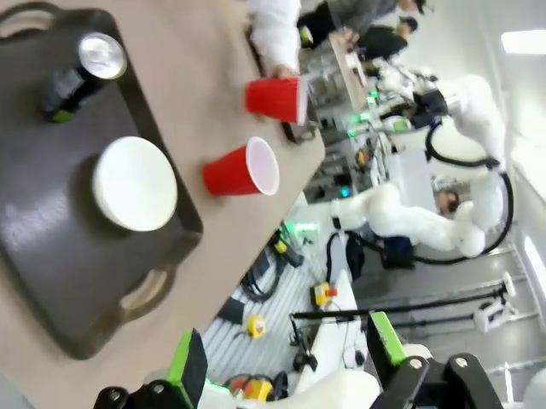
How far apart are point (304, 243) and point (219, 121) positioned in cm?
66.2

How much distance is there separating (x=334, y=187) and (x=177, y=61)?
8.305ft

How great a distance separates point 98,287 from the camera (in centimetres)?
32.0

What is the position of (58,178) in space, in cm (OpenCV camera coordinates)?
(-24.4, -3.5, 29.2)

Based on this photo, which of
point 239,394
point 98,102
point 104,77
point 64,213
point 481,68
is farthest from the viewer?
point 481,68

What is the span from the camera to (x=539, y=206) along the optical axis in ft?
8.31

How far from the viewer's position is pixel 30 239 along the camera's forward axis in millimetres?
252

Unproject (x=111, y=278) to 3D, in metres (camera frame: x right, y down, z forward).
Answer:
(-0.198, 0.085, 0.338)

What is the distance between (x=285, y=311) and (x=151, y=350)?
68.5 cm

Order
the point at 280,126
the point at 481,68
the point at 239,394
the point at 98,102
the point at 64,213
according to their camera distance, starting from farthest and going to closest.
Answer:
the point at 481,68 → the point at 280,126 → the point at 239,394 → the point at 98,102 → the point at 64,213

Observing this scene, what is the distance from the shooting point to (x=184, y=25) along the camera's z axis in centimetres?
53.6

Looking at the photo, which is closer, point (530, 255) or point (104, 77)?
point (104, 77)

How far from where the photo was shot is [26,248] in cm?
24.6

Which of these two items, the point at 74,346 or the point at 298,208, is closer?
the point at 74,346

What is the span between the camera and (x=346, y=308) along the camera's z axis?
134.4cm

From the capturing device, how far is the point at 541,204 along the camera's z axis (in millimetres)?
2508

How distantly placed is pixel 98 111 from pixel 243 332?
65.0cm

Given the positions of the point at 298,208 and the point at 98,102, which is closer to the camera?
the point at 98,102

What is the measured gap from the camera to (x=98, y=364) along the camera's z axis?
0.953 feet

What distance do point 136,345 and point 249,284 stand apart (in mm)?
508

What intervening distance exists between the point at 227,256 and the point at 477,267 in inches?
126.53

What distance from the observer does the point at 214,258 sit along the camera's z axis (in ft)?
1.72

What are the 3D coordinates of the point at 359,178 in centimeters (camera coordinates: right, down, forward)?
(75.3, -26.7, 260.8)
